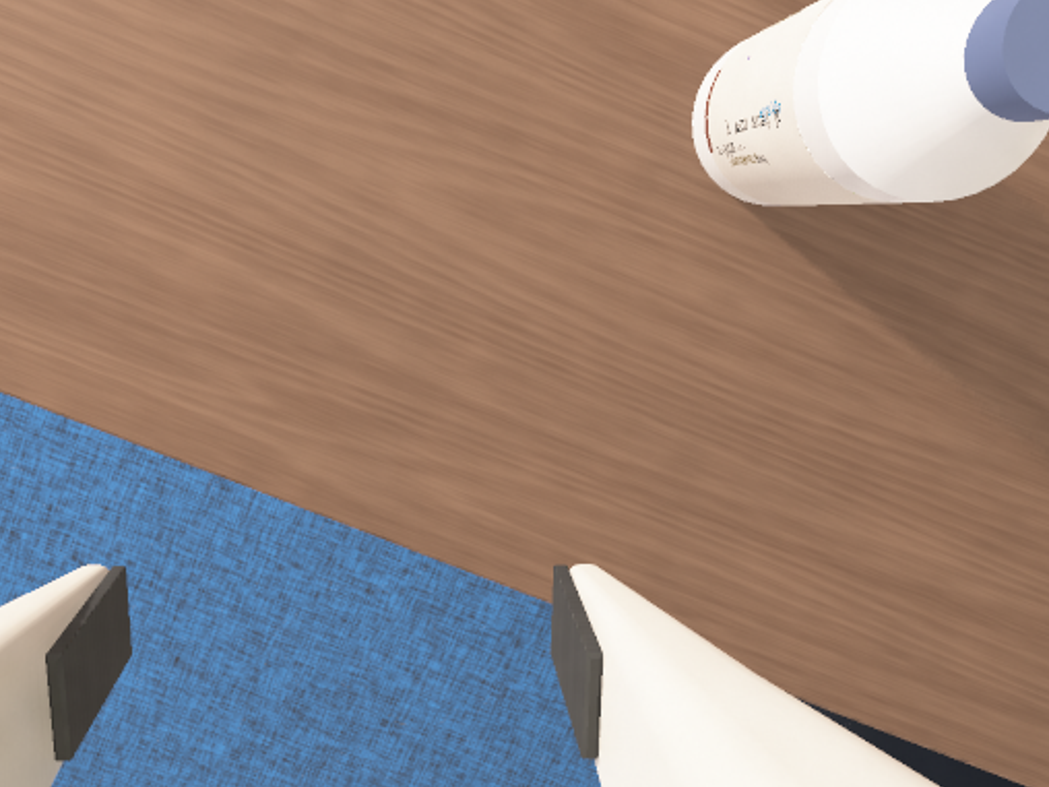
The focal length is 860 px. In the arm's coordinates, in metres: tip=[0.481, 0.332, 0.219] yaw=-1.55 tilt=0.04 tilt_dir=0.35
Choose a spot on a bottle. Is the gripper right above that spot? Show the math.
Bottle: at (895, 85)
Where the gripper would land: (391, 361)
Gap right in the picture ≈ 0.127 m
Gap up in the picture ≈ 0.088 m
Picture right, in the arm's axes = (cos(yaw), sin(yaw)) = (cos(-1.55), sin(-1.55)) = (0.021, -1.000)
Picture up, in the arm's axes = (-sin(yaw), cos(yaw)) = (1.000, 0.021)
Move = gap right * picture right + gap up * picture up = 0.127 * (0.021, -1.000) + 0.088 * (1.000, 0.021) = (0.091, -0.125) m
New position = tip + move = (0.481, 0.332) + (0.091, -0.125) = (0.572, 0.207) m
Length of the move = sqrt(0.091^2 + (-0.125)^2) = 0.155 m
Lined up (within 0.02 m)? 0.155 >= 0.02, so no
